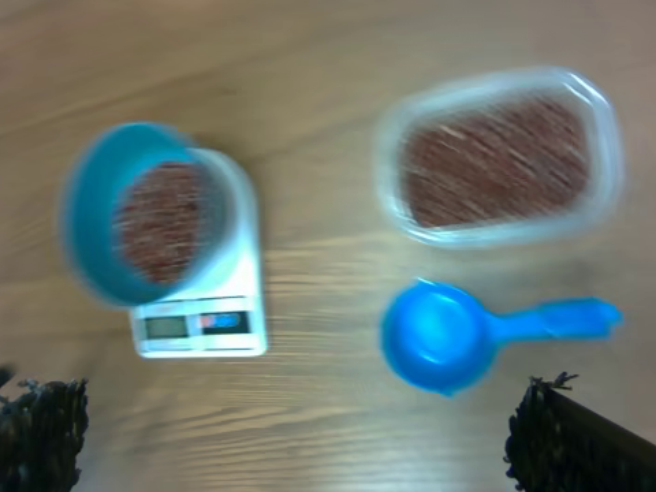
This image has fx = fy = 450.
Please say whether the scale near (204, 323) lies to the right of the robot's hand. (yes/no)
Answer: no
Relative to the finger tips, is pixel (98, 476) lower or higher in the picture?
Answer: lower
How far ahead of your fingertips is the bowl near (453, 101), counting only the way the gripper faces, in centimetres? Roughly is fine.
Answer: ~29cm
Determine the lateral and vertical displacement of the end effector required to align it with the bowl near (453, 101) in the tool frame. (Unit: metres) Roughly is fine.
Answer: 0.11m right, 0.03m up
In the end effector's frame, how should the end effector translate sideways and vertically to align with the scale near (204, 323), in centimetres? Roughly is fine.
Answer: 11cm left, 20cm down
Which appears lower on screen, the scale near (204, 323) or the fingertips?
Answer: the fingertips
